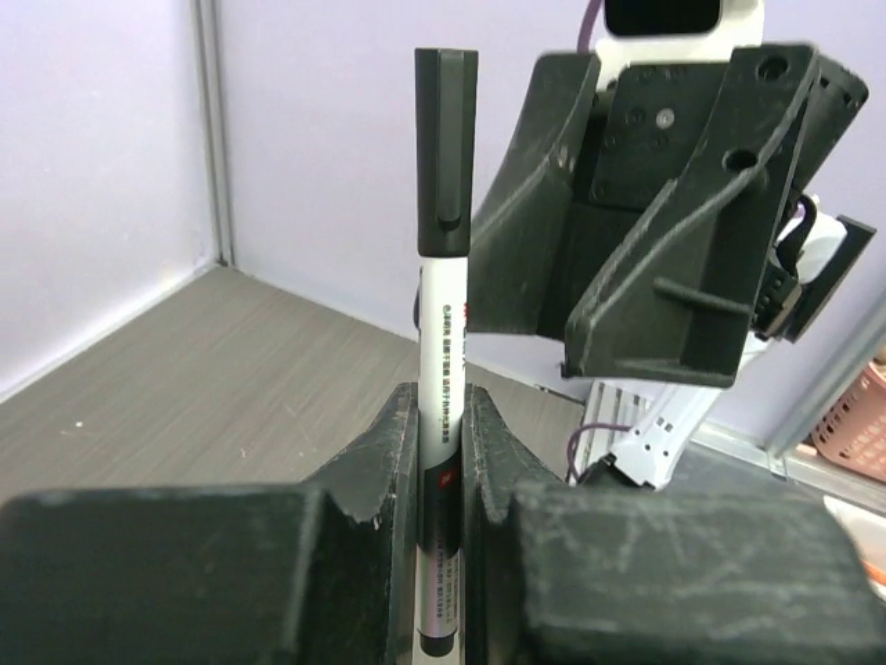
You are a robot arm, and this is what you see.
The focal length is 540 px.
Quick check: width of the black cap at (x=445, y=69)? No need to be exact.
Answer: 1 centimeter
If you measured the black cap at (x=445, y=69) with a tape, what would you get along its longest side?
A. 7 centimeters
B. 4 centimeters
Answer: B
